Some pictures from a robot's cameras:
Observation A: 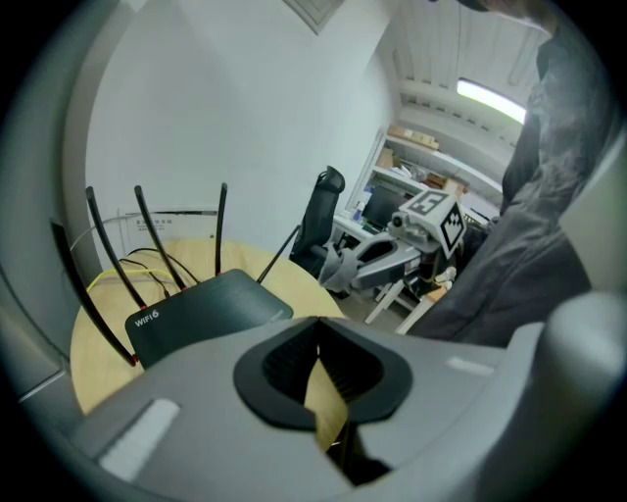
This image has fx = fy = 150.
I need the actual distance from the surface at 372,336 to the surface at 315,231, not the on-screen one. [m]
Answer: 1.041 meters
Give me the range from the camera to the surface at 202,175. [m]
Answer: 0.349 meters
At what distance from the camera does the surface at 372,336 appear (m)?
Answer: 0.073 meters
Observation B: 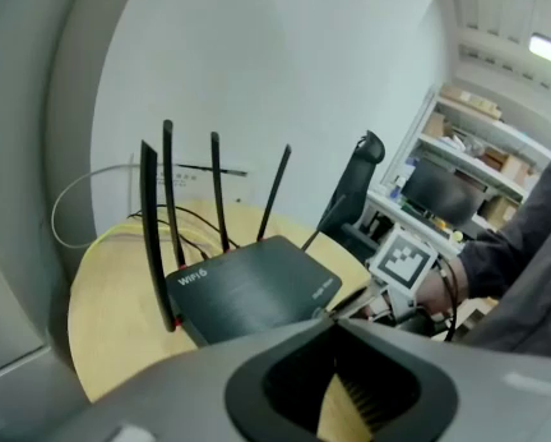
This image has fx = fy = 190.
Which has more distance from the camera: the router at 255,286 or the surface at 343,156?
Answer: The surface at 343,156
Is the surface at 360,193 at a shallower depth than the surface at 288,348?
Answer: No
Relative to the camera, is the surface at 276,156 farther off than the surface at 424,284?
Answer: Yes
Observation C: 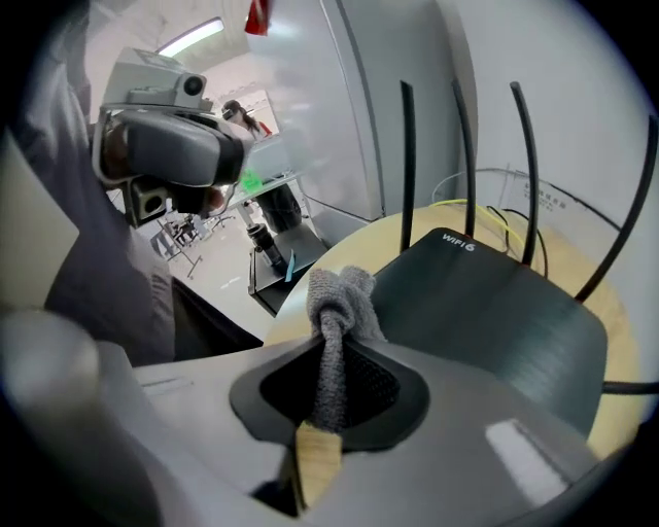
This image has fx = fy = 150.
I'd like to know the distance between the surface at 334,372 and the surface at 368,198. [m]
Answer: 0.345 meters
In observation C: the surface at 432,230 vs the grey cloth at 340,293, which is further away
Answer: The surface at 432,230
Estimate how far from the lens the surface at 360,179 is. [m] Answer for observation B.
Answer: 1.106 meters
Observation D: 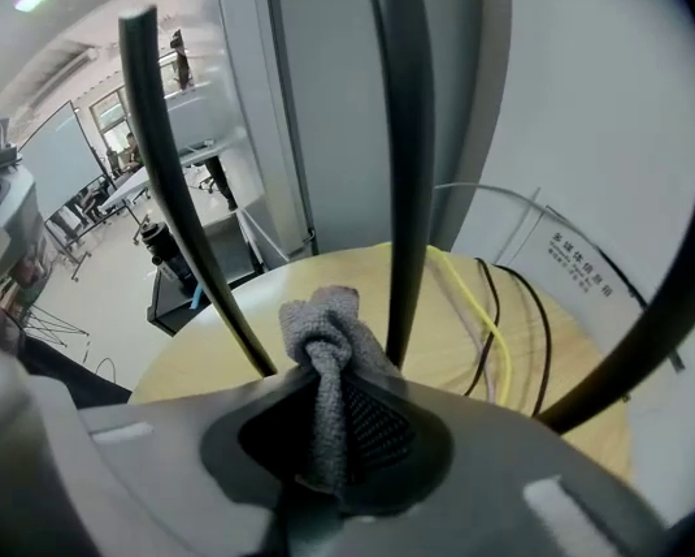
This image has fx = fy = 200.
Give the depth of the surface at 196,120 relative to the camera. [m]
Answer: 0.501 meters
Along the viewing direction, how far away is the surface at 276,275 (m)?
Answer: 0.231 meters
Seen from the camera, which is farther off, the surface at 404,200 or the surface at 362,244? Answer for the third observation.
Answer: The surface at 362,244
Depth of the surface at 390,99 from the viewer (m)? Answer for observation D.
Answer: 0.039 meters
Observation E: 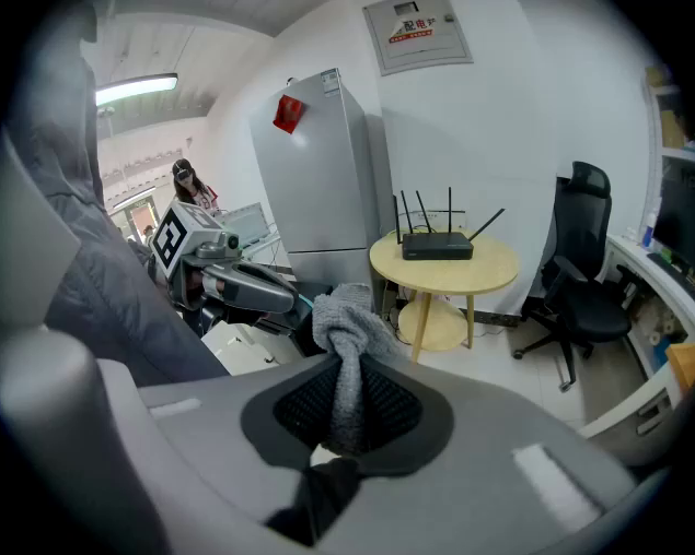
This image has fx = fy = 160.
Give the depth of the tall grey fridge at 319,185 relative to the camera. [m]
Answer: 0.700 meters
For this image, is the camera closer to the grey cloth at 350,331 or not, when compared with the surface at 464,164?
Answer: Yes
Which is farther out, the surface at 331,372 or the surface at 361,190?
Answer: The surface at 361,190
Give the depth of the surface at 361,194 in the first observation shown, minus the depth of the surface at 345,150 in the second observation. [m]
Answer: 0.788 meters
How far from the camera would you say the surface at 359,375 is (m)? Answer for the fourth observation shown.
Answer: 0.101 meters
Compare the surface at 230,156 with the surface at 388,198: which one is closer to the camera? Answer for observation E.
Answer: The surface at 388,198
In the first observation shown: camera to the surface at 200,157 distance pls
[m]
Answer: 0.317 meters
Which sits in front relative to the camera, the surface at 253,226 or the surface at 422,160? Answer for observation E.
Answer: The surface at 422,160
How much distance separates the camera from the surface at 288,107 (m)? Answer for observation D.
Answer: 0.169 meters
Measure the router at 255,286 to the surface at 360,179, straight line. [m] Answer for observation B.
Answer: 1.062 meters
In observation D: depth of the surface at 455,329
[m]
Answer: 0.185 meters
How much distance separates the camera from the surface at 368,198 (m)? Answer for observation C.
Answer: 0.341 meters
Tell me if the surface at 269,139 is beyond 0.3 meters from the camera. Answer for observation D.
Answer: No
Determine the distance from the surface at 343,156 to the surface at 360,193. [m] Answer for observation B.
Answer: 0.436 meters
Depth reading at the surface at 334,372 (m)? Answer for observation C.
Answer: 0.085 meters
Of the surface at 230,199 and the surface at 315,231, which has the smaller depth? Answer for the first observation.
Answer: The surface at 230,199
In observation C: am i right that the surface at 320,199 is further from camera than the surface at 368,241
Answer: Yes
